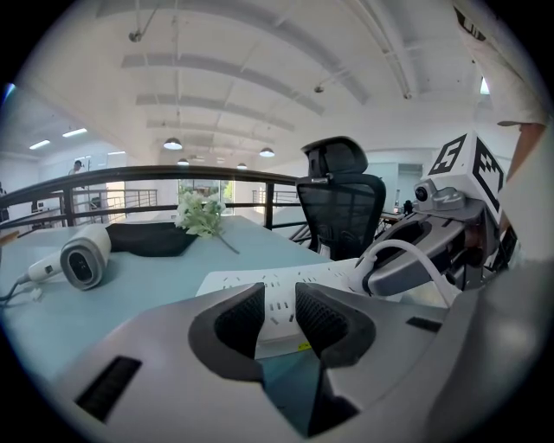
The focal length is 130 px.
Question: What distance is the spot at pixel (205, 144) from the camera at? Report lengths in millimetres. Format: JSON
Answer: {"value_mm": 5306}

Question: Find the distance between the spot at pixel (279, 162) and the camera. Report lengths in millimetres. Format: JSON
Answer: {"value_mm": 6040}

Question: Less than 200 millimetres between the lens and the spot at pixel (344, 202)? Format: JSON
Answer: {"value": false}

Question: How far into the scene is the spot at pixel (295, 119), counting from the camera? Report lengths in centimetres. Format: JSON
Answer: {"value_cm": 419.7}

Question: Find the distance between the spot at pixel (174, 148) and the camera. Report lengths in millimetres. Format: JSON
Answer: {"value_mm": 2920}

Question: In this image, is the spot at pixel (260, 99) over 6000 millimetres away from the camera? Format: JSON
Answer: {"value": false}

